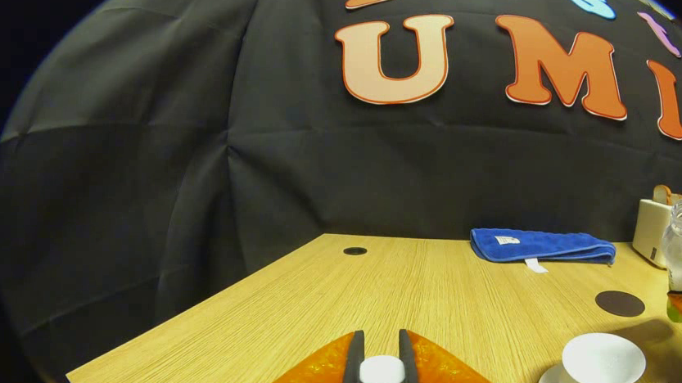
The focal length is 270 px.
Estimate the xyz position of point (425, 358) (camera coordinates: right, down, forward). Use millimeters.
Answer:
(38, 89, 95)

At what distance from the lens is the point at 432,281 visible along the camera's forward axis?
41.2cm

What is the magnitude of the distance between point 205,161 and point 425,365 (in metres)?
0.70

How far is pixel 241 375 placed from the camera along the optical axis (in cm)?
17.8

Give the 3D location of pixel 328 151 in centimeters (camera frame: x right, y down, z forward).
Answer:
(-3.4, -12.1, 69.5)

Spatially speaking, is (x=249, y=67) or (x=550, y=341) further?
(x=249, y=67)

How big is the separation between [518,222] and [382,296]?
0.46m

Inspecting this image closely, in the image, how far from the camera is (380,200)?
0.69 metres

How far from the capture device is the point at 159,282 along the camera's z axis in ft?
1.56

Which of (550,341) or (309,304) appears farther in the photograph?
(309,304)

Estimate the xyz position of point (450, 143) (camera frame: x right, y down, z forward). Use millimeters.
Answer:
(268, -143, 607)

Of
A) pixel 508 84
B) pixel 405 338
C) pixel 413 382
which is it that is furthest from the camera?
pixel 508 84

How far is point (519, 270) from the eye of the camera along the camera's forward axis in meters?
0.41

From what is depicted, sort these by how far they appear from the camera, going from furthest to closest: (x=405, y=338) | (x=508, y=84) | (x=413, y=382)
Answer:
(x=508, y=84), (x=405, y=338), (x=413, y=382)

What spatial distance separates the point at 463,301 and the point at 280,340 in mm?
268

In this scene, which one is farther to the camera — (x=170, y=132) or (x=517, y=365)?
(x=170, y=132)

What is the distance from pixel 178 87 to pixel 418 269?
74.1 cm

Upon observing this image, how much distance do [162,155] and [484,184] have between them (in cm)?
78.5

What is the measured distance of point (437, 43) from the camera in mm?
563

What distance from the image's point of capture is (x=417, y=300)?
1.139ft

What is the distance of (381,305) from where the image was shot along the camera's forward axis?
1.114 ft

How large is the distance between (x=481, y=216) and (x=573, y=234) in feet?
0.89

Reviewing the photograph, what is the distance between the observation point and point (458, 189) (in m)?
0.62
